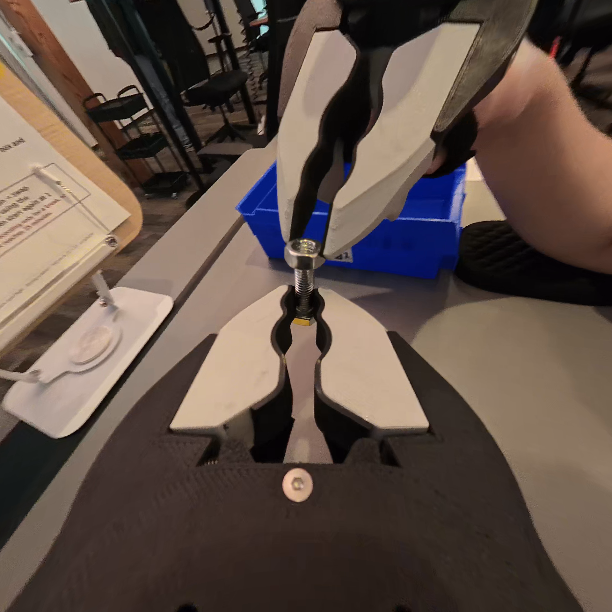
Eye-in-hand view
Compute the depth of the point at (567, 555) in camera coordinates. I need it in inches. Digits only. 7.2
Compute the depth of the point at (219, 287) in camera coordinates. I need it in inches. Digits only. 16.7
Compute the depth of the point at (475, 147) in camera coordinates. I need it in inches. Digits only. 8.3
